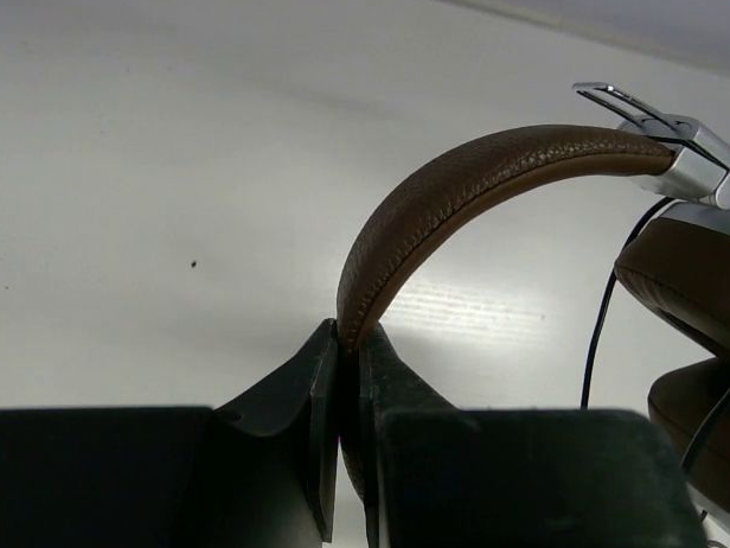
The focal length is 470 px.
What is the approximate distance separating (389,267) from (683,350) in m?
0.387

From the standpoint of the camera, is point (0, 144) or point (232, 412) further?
point (0, 144)

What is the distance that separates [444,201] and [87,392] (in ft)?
0.971

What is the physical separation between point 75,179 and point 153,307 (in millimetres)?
110

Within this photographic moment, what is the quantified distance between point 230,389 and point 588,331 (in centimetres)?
28.5

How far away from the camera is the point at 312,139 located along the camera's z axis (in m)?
0.372

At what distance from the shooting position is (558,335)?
1.222ft

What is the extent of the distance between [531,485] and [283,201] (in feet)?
1.119

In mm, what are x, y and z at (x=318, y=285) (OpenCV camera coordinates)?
(-35, 8, 347)

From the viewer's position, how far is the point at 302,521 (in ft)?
0.227

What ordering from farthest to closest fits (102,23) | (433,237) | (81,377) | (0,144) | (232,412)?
(102,23) → (0,144) → (81,377) → (433,237) → (232,412)

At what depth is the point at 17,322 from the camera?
307 mm

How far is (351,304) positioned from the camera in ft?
0.393

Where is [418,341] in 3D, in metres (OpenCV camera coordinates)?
(0.041, 0.051, 0.352)

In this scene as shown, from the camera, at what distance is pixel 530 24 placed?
437mm

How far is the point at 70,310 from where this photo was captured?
12.37 inches

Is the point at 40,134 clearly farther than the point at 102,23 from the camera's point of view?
No

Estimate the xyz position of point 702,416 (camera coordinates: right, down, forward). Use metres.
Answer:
(0.117, 0.050, 0.158)

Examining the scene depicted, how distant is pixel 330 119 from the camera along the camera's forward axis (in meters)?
0.378

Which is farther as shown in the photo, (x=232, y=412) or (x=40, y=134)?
(x=40, y=134)

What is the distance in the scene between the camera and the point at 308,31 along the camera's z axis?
392 mm

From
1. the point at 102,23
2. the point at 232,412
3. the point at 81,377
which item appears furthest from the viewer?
the point at 102,23
